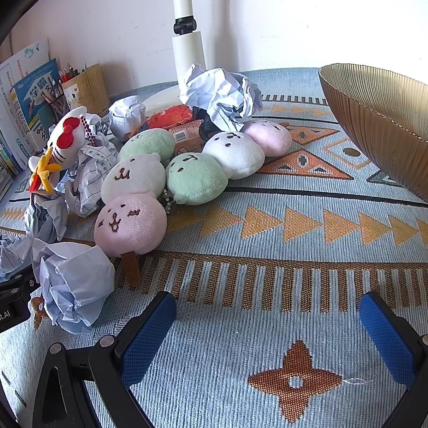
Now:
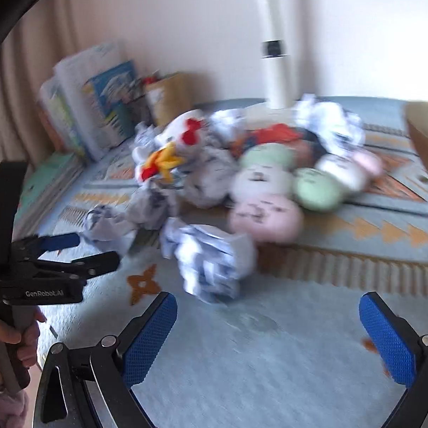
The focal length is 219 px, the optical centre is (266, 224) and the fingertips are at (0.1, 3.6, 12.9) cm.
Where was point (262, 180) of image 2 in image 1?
[124, 177]
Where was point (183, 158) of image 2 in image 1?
[59, 164]
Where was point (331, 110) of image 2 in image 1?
[215, 78]
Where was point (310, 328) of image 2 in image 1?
[178, 358]
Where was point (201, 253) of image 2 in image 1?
[48, 278]
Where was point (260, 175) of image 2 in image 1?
[122, 171]
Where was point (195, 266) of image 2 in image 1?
[47, 294]
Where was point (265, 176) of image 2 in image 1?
[126, 172]
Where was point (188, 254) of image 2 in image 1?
[42, 280]
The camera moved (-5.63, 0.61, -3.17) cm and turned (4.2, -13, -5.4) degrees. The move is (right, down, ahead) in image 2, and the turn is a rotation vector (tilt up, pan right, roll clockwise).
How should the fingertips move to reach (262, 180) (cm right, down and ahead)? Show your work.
In image 1: (124, 177)
Lens distortion: too large to triangulate
Depth ≈ 16.8 cm
Right of the camera = (x - centre x) * depth / focal length = (262 - 266) * 16.8 / 219 = -0.3 cm
Down from the camera = (y - centre y) * depth / focal length = (180 - 224) * 16.8 / 219 = -3.4 cm
Offset = (right, down, depth) - fingertips = (-0.3, -3.4, 16.8) - (0.1, 3.6, 12.9) = (-0.4, -7.0, 3.9) cm
Between the fingers? no
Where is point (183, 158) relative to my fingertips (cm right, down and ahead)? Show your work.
In image 1: (59, 164)
Lens distortion: too large to triangulate
Depth ≈ 17.6 cm
Right of the camera ≈ -7.3 cm
Down from the camera ≈ -5.8 cm
Offset = (right, down, depth) - fingertips = (-7.3, -5.8, 17.6) - (0.1, 3.6, 12.9) = (-7.4, -9.4, 4.7) cm
Between the fingers? no
